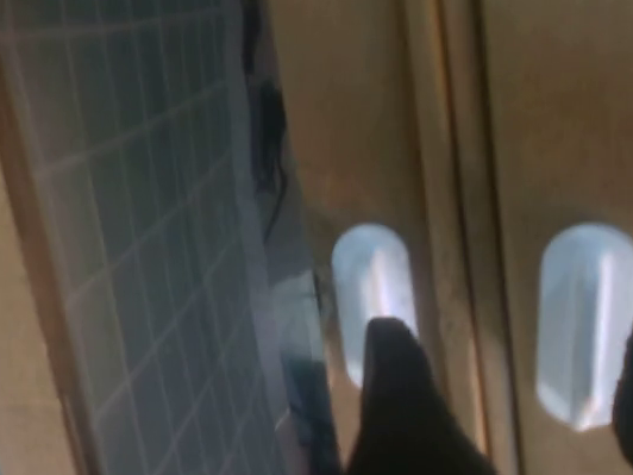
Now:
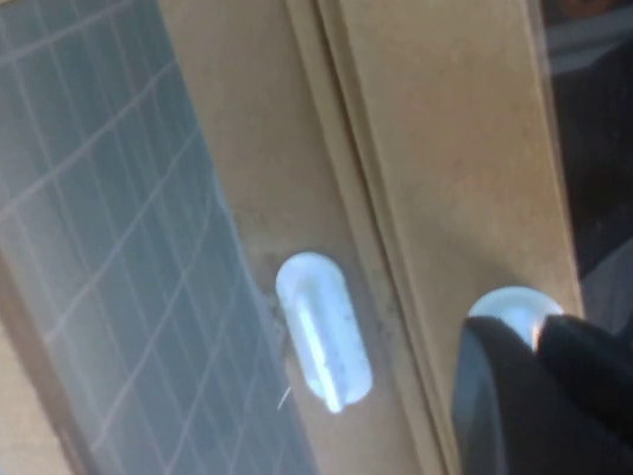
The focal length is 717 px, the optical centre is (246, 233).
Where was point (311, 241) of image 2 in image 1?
[379, 212]
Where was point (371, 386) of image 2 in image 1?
hidden
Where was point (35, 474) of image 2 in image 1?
[26, 441]
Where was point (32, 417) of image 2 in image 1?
[37, 376]
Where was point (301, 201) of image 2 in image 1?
[376, 167]
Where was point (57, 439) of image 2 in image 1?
[59, 405]
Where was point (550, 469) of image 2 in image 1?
on the gripper
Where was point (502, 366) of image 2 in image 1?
on the gripper
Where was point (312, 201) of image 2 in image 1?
[388, 168]
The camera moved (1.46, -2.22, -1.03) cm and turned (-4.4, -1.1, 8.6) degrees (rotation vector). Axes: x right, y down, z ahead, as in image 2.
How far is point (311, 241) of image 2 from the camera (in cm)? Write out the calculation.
Match in image 1: (379, 212)
Lens distortion: small
Without the rotation = (379, 212) rotated by (4.4, 1.1, -8.6) degrees = (385, 136)
Parallax in y = 136 - 241 = -105 px
Pixels from centre = 136 - 233 = -97 px
Depth = (focal length * move down - pixels from centre * move ahead) / parallax = (717 * (-2.22) - (-97) * (-1.03)) / (-105) = (-1591.74 - 99.91) / (-105) = -1691.65 / (-105) = 16.1 cm
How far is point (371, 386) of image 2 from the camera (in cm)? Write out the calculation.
Match in image 1: hidden, so can't triangulate
Depth by eye ~ 17.2 cm
